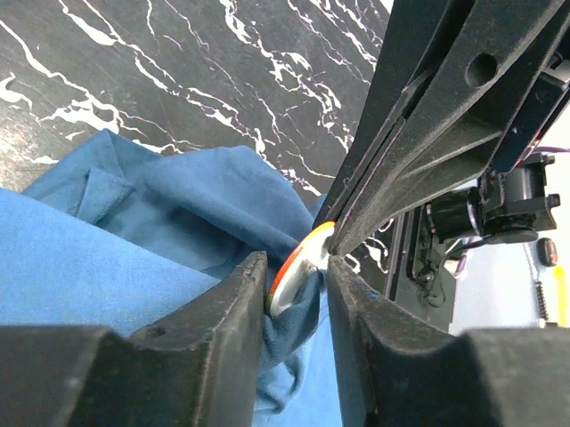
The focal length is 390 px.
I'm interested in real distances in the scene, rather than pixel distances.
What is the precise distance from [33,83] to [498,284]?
67.0 cm

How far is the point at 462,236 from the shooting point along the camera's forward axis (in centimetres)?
46.4

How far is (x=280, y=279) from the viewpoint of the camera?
133mm

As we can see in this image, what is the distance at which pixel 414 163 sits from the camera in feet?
0.462

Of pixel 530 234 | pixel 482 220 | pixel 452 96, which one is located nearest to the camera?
pixel 452 96

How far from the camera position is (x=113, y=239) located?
159 millimetres

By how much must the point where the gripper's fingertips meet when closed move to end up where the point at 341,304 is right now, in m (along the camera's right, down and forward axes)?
(0.010, 0.004, -0.053)

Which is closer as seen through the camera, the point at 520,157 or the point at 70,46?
the point at 520,157

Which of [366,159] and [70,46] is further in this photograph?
[70,46]

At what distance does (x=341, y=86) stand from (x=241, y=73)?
140 millimetres

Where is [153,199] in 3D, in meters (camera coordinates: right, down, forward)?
(-0.076, -0.008, 0.227)

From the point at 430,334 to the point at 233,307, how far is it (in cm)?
4.4

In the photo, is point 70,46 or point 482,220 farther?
point 482,220

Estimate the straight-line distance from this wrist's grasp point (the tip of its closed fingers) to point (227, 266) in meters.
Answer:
0.090

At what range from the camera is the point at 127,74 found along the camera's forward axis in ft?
0.851

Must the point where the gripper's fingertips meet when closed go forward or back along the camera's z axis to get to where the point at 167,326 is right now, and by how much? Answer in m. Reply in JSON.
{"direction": "back", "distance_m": 0.070}

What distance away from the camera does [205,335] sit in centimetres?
7.1

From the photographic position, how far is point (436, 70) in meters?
0.121

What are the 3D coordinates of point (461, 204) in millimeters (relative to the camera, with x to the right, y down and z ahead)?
(213, -11, 453)

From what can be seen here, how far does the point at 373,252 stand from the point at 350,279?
305 millimetres

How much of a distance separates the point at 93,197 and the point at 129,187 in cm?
2.1

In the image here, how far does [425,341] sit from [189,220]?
18.5cm

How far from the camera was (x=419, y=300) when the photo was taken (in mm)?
449

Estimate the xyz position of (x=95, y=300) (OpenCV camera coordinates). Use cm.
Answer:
(-7.2, 3.3, 15.0)

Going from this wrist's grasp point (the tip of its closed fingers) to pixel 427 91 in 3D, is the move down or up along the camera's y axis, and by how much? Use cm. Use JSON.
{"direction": "up", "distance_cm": 5.8}

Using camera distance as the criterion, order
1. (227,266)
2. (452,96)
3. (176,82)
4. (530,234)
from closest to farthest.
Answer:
(452,96) < (227,266) < (176,82) < (530,234)

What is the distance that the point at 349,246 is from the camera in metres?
0.148
